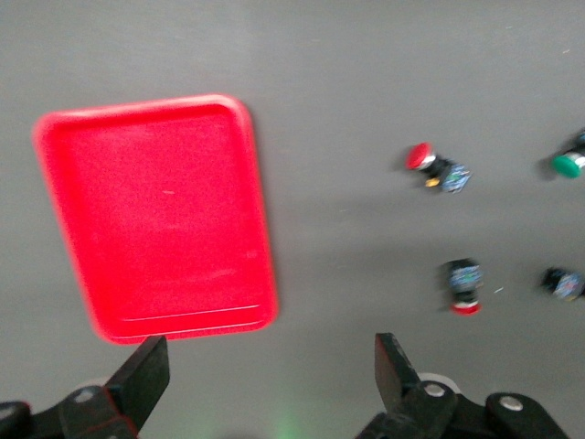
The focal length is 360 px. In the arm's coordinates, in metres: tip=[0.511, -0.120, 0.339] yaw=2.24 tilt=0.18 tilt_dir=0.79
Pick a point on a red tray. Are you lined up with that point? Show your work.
Red tray: at (155, 214)
Where the gripper would land: (282, 204)
Gap right in the image ≈ -0.178 m
Gap up in the image ≈ -0.010 m
Image right, in the arm's axes = (cos(yaw), sin(yaw)) = (cos(2.24), sin(2.24)) = (-0.620, 0.784)
Image up, in the arm's axes = (-sin(yaw), cos(yaw)) = (-0.784, -0.620)
Move = gap right × image right + gap up × image up = -0.178 × (-0.620, 0.784) + (-0.010) × (-0.784, -0.620) = (0.118, -0.133) m
New position = tip + move = (0.511, -0.120) + (0.118, -0.133) = (0.629, -0.253) m
Length of the move = √(0.118² + (-0.133)²) = 0.178 m
Lined up (within 0.02 m)? 0.178 ≥ 0.02, so no
